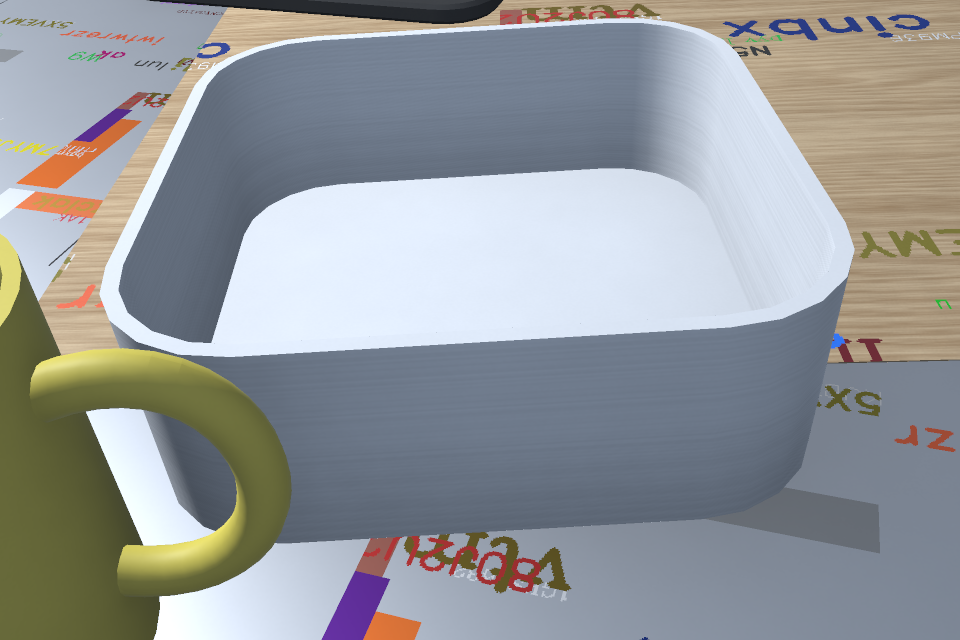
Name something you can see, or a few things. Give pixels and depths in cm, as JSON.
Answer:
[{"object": "bin", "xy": [489, 237], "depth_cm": 30.6}]

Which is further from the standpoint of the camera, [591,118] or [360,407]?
[591,118]

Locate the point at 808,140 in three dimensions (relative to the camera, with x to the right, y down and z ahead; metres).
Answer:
(0.125, -0.068, 0.354)

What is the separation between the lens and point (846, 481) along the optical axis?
22.2 cm

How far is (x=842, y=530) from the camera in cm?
21.1

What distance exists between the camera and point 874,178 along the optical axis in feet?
1.08

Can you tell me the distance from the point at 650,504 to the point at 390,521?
0.06 metres

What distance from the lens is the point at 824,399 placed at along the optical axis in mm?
244

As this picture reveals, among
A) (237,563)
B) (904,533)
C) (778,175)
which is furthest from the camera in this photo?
(778,175)

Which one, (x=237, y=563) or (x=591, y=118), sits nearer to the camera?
(x=237, y=563)

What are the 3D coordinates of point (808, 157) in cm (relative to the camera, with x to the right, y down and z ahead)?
(12.2, -6.0, 34.4)

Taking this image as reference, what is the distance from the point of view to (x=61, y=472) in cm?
16.0

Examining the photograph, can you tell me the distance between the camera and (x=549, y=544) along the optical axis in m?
0.21

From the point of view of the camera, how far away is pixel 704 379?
188 millimetres

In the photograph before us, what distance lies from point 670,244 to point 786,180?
0.226 feet

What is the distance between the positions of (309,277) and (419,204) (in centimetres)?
5.3

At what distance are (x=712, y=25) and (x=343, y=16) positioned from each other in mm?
187

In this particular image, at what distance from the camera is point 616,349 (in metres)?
0.18
